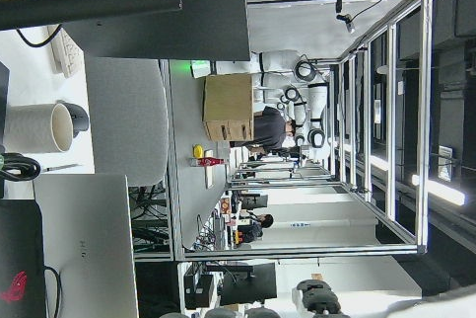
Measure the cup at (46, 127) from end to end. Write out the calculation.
Physical size: about 10.8 cm
Endpoints: (5, 127), (72, 127)
Size in pixels = 72 - 5 = 67 px
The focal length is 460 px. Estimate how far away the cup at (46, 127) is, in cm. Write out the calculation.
Distance from the camera = focal length * physical size / size in pixels = 460 * 10.8 / 67 = 74.1 cm
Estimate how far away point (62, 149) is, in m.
0.781
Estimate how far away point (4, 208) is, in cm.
71.0
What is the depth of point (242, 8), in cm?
66.6
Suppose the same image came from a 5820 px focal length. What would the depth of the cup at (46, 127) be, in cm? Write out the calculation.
Distance from the camera = focal length * physical size / size in pixels = 5820 * 10.8 / 67 = 938.1 cm
